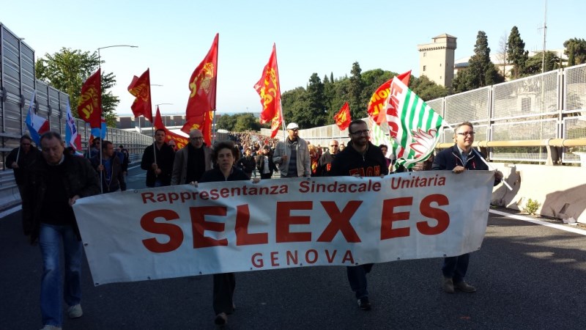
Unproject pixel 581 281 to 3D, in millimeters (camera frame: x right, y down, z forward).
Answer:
(3139, 1264, 6047)

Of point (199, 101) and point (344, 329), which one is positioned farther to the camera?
point (199, 101)

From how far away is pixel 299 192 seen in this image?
17.3 ft

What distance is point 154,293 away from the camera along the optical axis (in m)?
6.01

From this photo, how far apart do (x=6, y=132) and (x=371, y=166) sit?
13557 mm

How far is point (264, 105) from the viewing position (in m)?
13.2

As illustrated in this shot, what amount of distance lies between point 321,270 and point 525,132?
8.68m

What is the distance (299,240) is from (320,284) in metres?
1.26

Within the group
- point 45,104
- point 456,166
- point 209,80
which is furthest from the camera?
point 45,104

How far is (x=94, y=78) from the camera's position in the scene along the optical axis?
1275cm

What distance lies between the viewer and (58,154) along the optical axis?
4910 millimetres

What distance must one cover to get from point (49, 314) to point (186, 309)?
4.15 feet

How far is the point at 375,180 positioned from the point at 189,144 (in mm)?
3470

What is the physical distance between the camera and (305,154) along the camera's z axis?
1016cm

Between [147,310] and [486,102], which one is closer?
[147,310]

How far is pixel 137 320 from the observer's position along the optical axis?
5.09 meters

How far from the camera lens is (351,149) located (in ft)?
18.5

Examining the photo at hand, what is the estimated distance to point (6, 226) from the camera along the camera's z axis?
11.0 m

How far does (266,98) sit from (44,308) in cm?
900

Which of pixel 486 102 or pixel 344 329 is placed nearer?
pixel 344 329

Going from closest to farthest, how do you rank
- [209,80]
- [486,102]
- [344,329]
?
[344,329]
[209,80]
[486,102]

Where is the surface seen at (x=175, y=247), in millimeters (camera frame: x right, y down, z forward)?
(-1064, 745, 5023)

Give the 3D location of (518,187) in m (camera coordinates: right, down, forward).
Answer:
(5.01, 0.50, 12.36)
